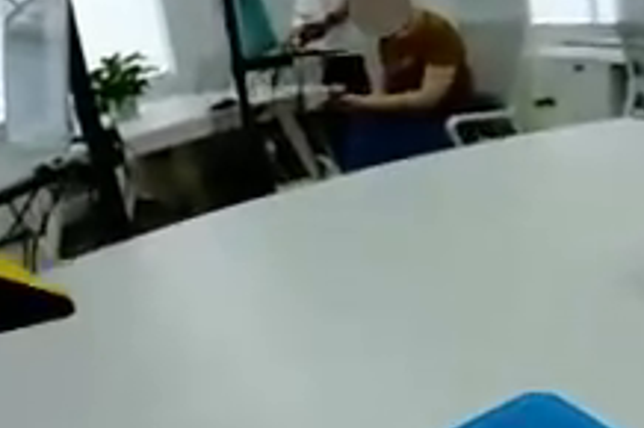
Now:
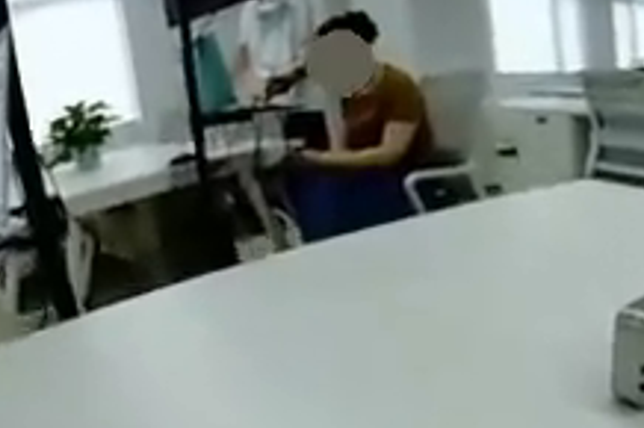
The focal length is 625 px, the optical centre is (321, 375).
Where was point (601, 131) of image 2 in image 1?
[638, 79]
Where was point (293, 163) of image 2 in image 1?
[335, 108]
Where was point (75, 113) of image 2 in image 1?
[110, 65]
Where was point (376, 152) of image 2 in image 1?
[417, 95]
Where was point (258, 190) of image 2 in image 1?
[301, 134]
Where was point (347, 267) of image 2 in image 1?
[396, 188]
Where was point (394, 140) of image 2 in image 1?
[434, 84]
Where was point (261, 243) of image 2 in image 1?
[304, 183]
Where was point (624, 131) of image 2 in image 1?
out of view
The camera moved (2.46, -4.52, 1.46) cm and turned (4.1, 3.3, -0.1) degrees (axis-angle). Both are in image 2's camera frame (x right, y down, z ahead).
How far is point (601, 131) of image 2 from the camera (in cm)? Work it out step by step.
Match in image 1: (638, 79)
Lens distortion: too large to triangulate
Estimated depth ≈ 254.6 cm
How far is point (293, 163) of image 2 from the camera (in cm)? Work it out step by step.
Match in image 1: (335, 108)
Lens distortion: too large to triangulate
Estimated depth ≈ 203.2 cm
